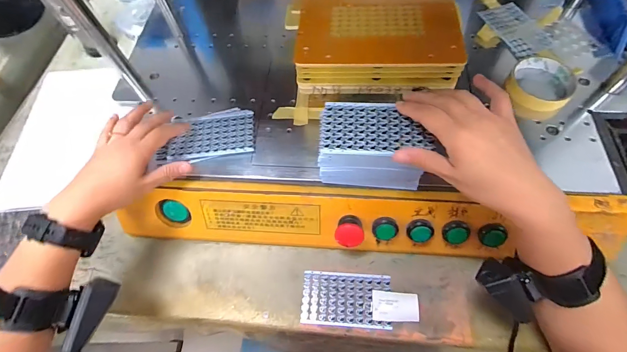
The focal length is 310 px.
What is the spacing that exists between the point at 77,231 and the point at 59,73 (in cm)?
49.9

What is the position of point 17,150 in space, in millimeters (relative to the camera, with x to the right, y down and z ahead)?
(-528, -45, 562)

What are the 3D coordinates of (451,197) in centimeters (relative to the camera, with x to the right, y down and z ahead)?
(16.2, 2.5, 37.1)

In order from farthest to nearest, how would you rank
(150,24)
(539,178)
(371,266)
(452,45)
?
1. (150,24)
2. (371,266)
3. (452,45)
4. (539,178)

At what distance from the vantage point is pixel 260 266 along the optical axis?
1.427 ft

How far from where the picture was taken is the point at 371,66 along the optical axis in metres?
0.378

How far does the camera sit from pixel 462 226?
382mm

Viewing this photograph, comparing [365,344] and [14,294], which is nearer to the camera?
[14,294]

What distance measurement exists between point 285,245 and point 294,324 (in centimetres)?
10.1

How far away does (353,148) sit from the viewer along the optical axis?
32.2cm

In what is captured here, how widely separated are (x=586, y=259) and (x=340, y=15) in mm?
371

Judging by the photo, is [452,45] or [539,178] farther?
[452,45]

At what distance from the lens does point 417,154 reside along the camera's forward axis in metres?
0.293

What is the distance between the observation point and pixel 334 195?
388 millimetres

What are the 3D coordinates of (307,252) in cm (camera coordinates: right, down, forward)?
(-0.8, 10.8, 44.2)

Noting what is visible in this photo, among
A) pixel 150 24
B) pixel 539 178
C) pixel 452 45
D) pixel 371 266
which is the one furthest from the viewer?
pixel 150 24

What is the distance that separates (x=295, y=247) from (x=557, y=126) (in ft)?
1.251

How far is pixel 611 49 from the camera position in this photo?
0.475 metres

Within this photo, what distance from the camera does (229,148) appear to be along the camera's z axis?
42.0 cm

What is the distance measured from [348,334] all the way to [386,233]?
0.135 metres

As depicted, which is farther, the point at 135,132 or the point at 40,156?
the point at 40,156

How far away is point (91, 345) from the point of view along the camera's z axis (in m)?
0.680

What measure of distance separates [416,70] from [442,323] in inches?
12.27
